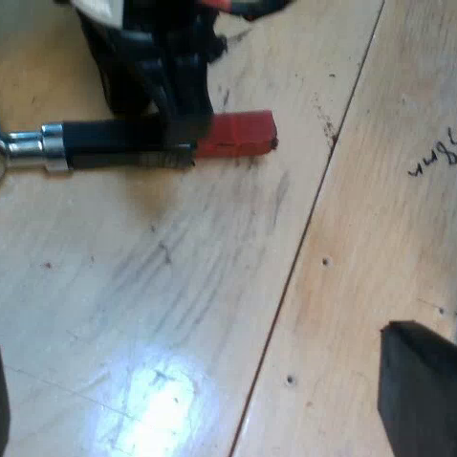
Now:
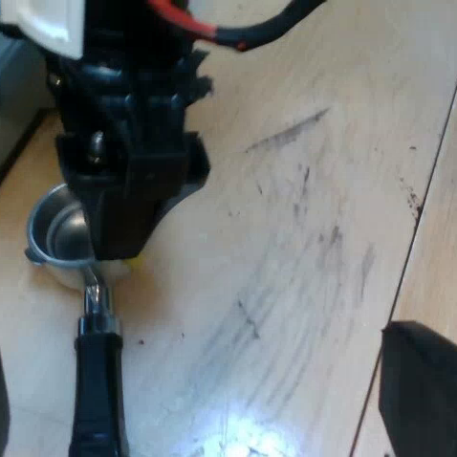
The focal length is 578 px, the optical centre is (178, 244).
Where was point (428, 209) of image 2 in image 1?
[343, 139]
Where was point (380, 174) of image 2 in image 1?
[300, 101]
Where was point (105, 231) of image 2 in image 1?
moved
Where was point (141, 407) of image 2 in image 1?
[46, 332]
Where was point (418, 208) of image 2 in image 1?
[333, 137]
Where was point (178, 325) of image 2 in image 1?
[87, 249]
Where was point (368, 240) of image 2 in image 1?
[284, 167]
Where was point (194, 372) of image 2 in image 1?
[103, 297]
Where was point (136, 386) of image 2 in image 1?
[41, 311]
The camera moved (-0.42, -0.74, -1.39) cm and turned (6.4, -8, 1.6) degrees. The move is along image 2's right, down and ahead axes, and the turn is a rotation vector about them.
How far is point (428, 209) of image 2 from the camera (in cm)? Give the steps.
Match in image 1: (343, 139)
Lens distortion: small
With the camera's turn undone = (343, 139) rotated by (-6.4, 8, -1.6) degrees = (429, 195)
Disparity in y = 195 - 209 = -14 px
Pixels from centre = 195 - 244 = -49 px
Depth = (focal length × move down - pixels from centre × move ahead) / disparity = (578 × (-0.74) - (-49) × (-1.39)) / (-14) = (-427.72 - 68.11) / (-14) = -495.83 / (-14) = 35.4 cm
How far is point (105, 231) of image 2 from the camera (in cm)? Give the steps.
Match in image 1: it moved, so can't triangulate
Estimated depth ≈ 24.0 cm
